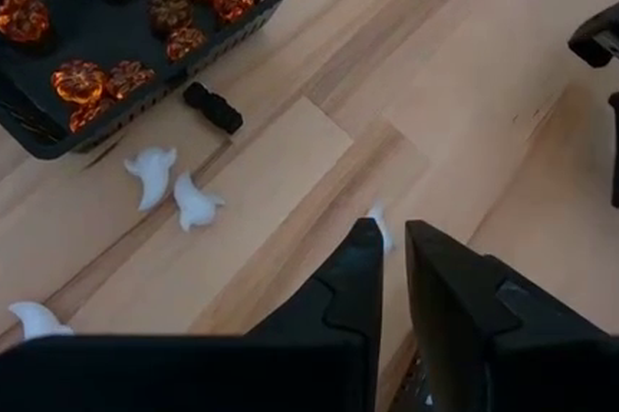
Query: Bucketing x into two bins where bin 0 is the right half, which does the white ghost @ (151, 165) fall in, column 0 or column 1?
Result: Column 1.
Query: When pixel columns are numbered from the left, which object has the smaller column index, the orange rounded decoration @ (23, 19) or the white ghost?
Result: The orange rounded decoration.
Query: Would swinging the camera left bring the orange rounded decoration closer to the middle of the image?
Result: Yes.
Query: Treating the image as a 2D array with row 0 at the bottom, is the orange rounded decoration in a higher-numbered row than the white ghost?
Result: Yes.
